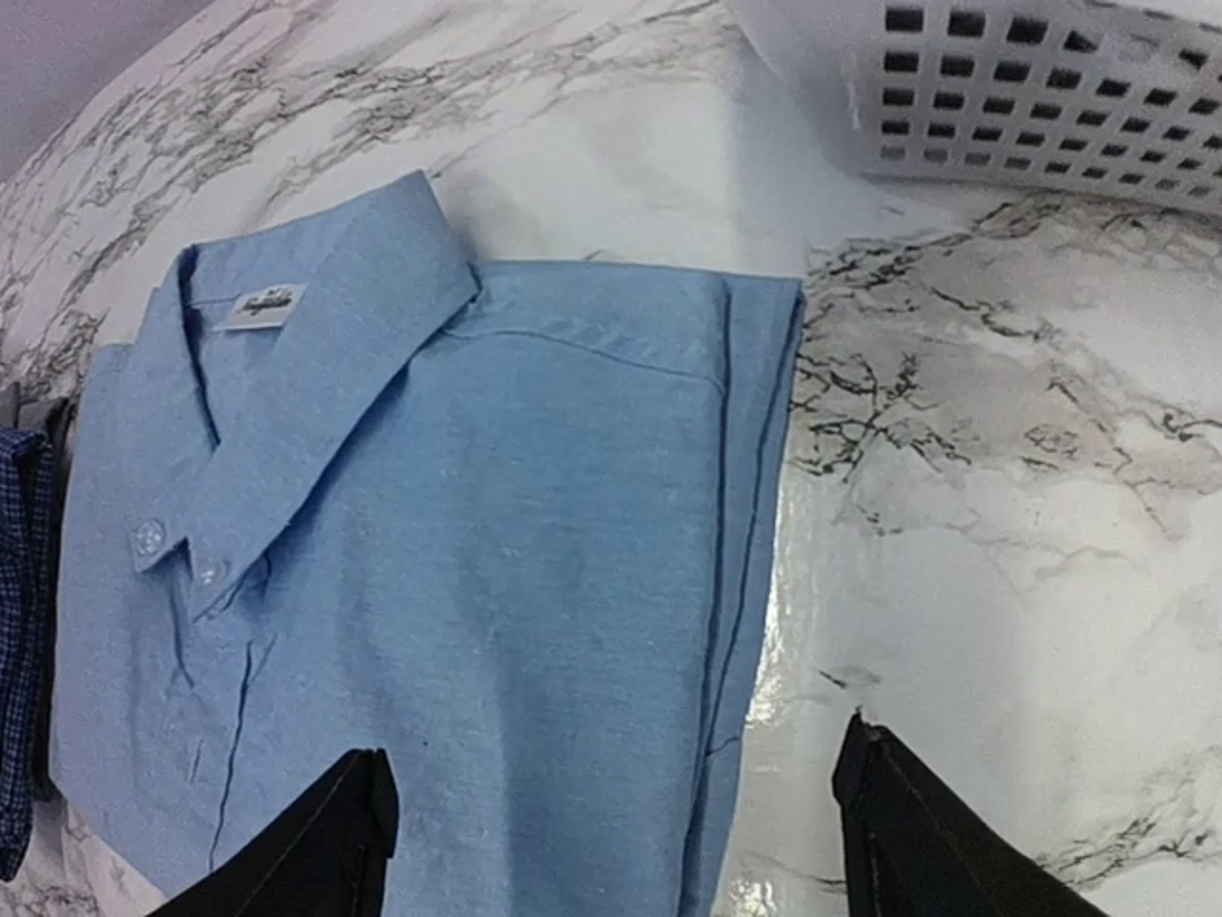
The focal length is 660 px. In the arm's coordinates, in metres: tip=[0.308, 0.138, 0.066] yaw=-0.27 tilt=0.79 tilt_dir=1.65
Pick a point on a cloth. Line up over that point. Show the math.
Cloth: at (443, 520)
Where the gripper would land: (653, 752)
Error right in the picture ~ -0.044 m
Error up in the picture ~ 0.049 m
Picture right, in the arm's axes = (cos(yaw), sin(yaw)) = (cos(-0.27), sin(-0.27)) = (0.964, -0.267)
Picture up, in the arm's axes = (-sin(yaw), cos(yaw)) = (0.267, 0.964)
Move = error right * picture right + error up * picture up = -0.044 * (0.964, -0.267) + 0.049 * (0.267, 0.964) = (-0.029, 0.059) m
New position = tip + move = (0.308, 0.138) + (-0.029, 0.059) = (0.279, 0.197) m
Distance to move = sqrt((-0.029)**2 + 0.059**2) = 0.066 m
Lined up before the move (within 0.02 m)? 0.066 >= 0.02, so no
